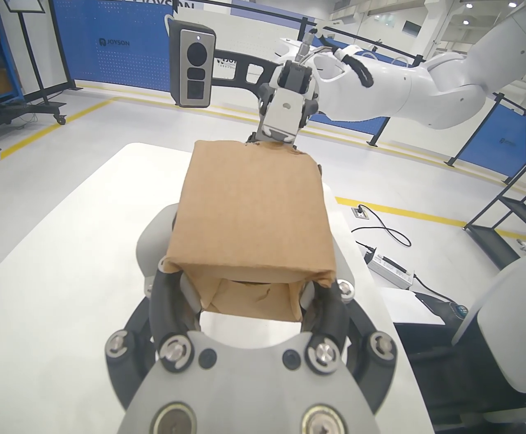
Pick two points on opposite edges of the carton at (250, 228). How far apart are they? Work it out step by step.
Real size ≈ 7.1 cm
Opposite edges: (174, 221), (332, 237)
Size in pixels = √((332 − 174)² + (237 − 221)²) = 159 px
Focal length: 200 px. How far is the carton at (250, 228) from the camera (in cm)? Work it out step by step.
Distance from the camera = focal length × real size ÷ size in pixels = 200 × 7.1 ÷ 159 = 8.9 cm
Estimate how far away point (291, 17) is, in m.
2.075
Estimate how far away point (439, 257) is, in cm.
138.9
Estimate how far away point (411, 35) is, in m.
3.314
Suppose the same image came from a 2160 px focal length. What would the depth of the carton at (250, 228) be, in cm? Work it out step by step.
Distance from the camera = focal length × real size ÷ size in pixels = 2160 × 7.1 ÷ 159 = 96.5 cm
